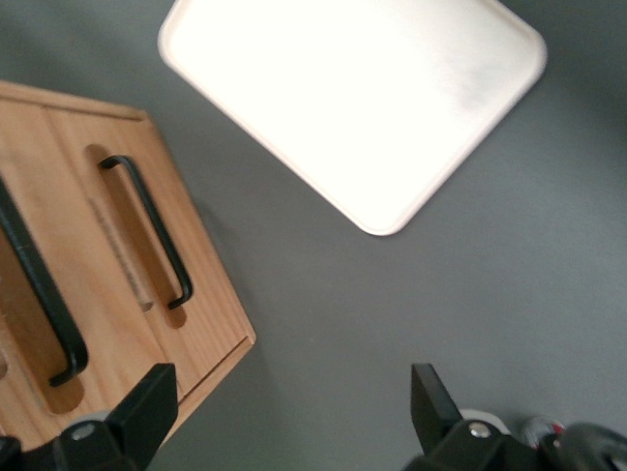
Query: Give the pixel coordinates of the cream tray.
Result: (360, 88)
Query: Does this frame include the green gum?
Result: no
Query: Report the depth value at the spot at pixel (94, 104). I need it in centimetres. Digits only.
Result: 44.3
